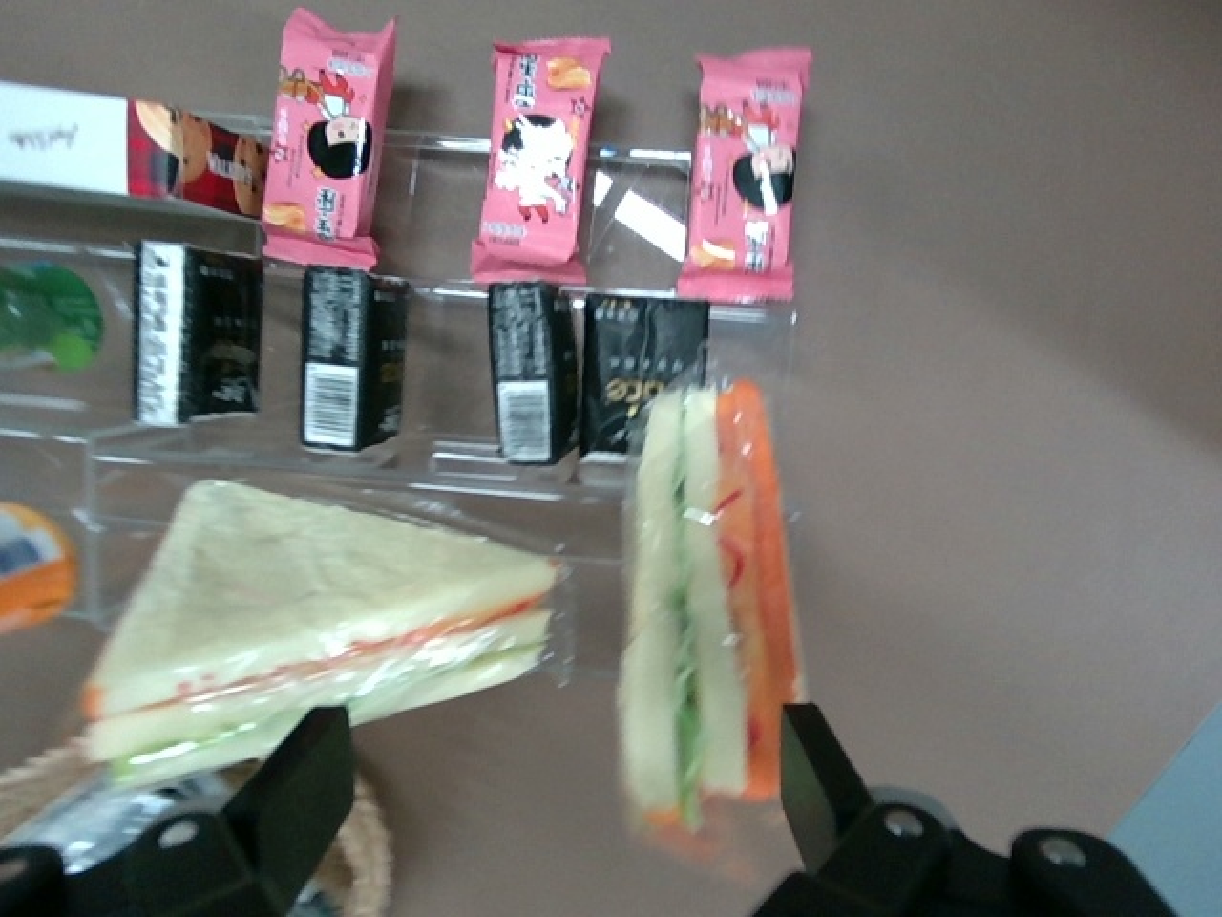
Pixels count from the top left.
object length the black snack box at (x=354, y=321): 0.072 m
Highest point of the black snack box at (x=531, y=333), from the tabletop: 0.146 m
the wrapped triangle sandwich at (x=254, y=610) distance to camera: 0.223 m
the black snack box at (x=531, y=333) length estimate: 0.070 m
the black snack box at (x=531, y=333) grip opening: 0.036 m
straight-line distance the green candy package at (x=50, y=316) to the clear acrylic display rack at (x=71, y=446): 0.151 m
